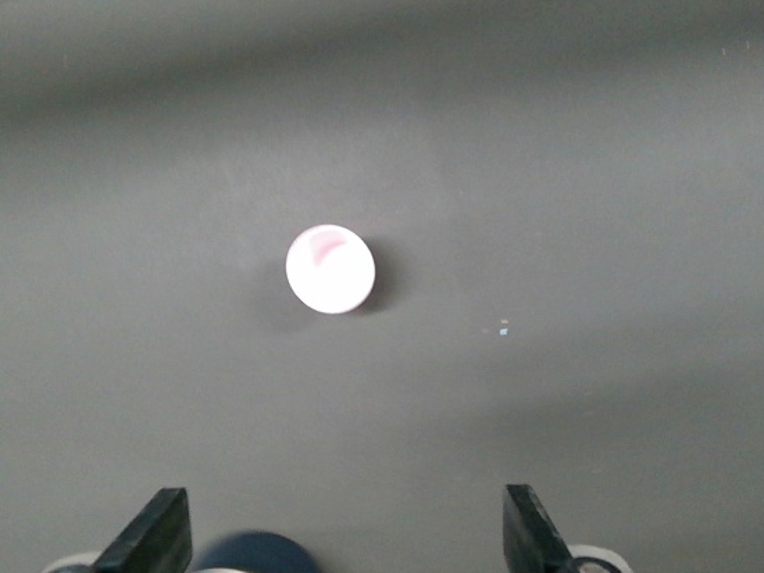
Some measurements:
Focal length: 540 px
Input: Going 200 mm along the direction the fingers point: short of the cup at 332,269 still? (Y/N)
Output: Y
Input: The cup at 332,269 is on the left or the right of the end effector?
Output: left
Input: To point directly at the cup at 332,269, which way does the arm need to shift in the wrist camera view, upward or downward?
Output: up
